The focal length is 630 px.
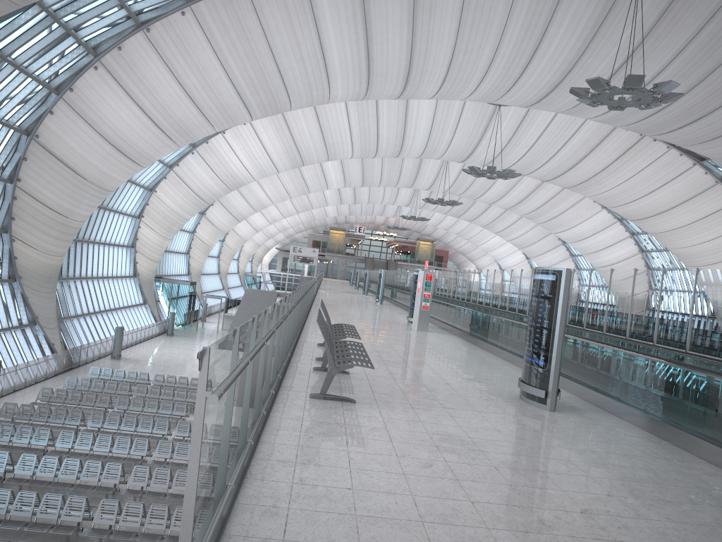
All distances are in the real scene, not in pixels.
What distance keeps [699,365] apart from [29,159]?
89.9ft

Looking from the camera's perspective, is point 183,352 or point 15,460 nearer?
point 15,460

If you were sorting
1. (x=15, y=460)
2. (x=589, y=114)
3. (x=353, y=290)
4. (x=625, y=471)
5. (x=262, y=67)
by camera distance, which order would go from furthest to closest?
(x=353, y=290) → (x=589, y=114) → (x=262, y=67) → (x=15, y=460) → (x=625, y=471)

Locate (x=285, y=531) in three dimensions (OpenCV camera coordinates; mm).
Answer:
(-424, 1458, 3499)

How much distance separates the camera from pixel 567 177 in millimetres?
50405

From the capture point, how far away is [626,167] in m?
46.8

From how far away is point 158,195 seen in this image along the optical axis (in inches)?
1805

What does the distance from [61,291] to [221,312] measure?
19778 millimetres

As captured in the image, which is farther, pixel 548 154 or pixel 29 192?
pixel 548 154

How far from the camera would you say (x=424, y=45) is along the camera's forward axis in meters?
28.2

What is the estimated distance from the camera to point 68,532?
42.7ft

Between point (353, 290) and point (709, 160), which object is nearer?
point (709, 160)

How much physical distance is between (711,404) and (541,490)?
9.75 ft

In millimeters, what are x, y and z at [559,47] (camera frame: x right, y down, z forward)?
(8965, -10079, 28241)

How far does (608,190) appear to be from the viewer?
5022cm

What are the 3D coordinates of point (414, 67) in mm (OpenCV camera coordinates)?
(2582, -9736, 29928)

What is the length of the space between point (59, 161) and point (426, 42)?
57.0ft

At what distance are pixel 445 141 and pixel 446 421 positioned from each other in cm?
4299

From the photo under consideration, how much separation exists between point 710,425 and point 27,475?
1677 centimetres

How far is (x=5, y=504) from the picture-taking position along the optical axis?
44.1 ft

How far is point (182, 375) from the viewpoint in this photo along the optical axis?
109 ft

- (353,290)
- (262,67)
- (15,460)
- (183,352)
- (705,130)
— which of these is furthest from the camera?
(353,290)

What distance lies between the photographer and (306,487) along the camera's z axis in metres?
4.23
